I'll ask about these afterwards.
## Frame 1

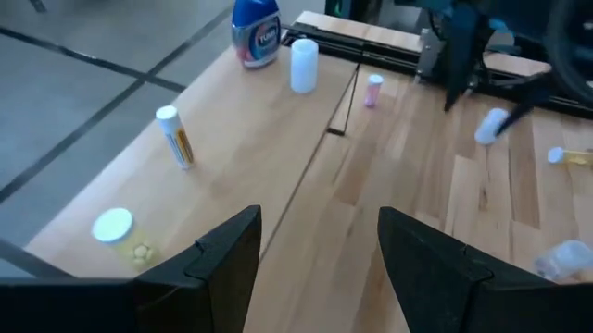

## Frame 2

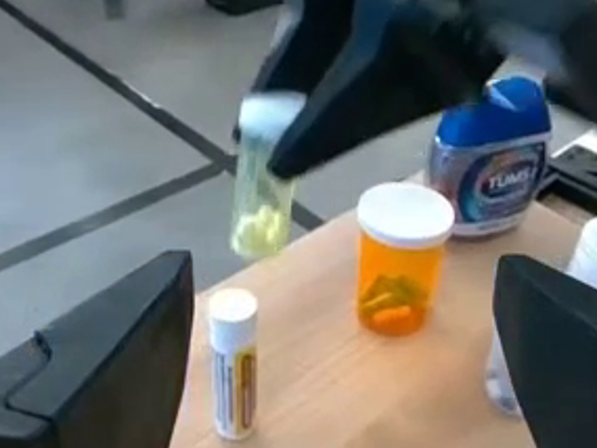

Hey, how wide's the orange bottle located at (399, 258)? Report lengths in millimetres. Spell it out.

Forty millimetres

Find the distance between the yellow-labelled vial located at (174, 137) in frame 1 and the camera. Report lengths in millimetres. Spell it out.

Two hundred seventy-nine millimetres

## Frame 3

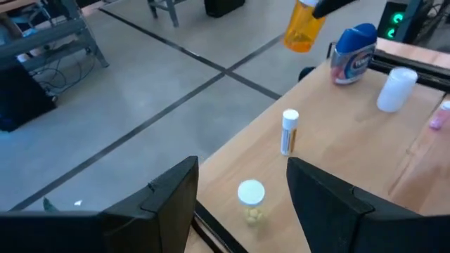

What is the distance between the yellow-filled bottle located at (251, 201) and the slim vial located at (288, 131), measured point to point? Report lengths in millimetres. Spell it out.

One hundred six millimetres

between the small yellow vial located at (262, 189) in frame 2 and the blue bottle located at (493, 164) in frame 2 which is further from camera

The blue bottle

